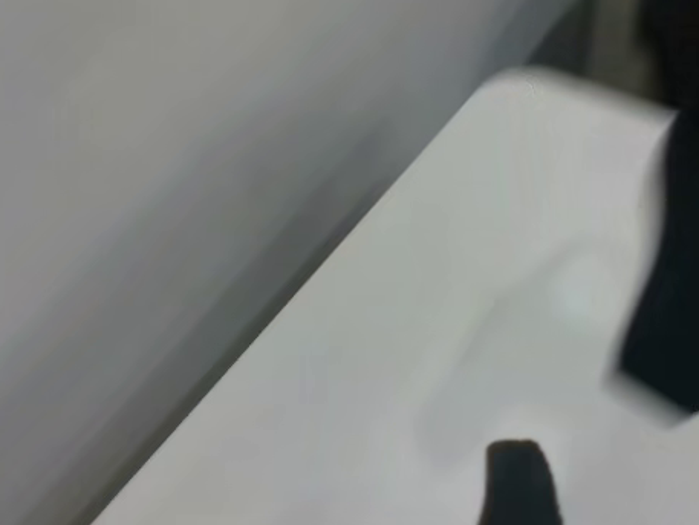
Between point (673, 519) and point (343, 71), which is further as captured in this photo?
point (343, 71)

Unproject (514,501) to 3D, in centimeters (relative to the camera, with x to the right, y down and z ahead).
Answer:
(1.9, 2.7, 10.4)

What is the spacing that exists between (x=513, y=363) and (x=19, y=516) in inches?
11.99

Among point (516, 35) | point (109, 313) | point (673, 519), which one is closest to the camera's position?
point (673, 519)

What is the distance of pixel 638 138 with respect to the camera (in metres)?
0.50

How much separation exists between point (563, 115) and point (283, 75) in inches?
6.59

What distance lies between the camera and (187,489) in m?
0.38

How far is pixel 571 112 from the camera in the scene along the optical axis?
0.53 meters

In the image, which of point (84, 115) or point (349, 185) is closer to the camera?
point (84, 115)

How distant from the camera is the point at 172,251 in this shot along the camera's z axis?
0.55 m

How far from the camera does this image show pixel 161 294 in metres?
0.56

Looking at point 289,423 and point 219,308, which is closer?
point 289,423

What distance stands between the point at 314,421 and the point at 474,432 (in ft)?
0.22

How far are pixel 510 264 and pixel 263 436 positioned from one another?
0.15 meters

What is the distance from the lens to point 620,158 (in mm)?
495

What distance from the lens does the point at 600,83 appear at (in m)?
0.98

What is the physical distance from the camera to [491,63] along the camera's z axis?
0.77 meters

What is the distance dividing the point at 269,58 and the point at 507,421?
10.58 inches

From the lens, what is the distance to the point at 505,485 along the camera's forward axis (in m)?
0.11

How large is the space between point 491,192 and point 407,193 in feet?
0.15

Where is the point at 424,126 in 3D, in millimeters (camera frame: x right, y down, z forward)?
(58, -105, 723)

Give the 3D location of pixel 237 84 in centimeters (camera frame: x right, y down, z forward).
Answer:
(-6.3, -10.0, 53.8)

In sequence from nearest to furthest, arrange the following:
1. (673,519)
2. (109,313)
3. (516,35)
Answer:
(673,519) < (109,313) < (516,35)
